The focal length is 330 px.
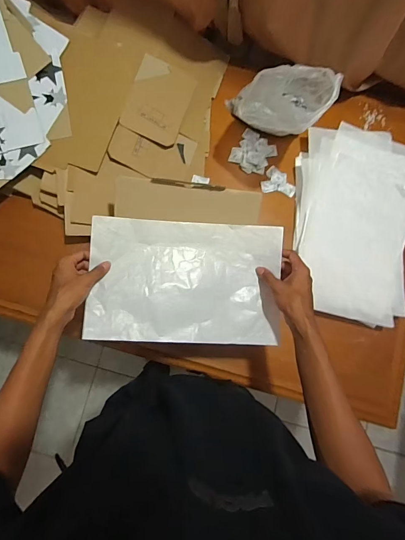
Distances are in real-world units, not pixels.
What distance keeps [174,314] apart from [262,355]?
28.0 cm

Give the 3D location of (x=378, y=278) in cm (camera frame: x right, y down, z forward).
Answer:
(39.3, 1.7, 77.2)

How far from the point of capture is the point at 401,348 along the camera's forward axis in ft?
2.48

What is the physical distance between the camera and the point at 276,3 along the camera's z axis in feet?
2.14

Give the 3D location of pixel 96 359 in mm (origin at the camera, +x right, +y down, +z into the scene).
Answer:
(-466, 386, 1402)

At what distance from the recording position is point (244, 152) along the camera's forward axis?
0.80 metres

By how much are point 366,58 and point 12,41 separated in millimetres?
751

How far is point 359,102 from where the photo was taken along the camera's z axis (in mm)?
845

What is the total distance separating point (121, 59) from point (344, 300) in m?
0.74

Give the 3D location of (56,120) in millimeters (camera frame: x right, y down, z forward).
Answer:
(-325, -333, 685)

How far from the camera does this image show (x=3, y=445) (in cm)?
38.6

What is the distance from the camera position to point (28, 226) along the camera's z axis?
0.75 meters

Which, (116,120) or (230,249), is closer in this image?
(230,249)

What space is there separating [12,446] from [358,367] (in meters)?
0.67

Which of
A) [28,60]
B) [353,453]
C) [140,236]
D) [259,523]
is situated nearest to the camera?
[259,523]

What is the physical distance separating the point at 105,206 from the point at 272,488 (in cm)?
58.2

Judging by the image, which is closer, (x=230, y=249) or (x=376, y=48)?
(x=230, y=249)

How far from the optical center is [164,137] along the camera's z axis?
739 mm

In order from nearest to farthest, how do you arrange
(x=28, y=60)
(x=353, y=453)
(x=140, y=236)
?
(x=353, y=453) → (x=140, y=236) → (x=28, y=60)

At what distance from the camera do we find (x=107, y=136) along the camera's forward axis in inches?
27.53

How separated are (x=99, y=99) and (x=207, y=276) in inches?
18.42

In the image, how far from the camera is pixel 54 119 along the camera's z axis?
68.4 centimetres

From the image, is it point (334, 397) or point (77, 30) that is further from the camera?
point (77, 30)
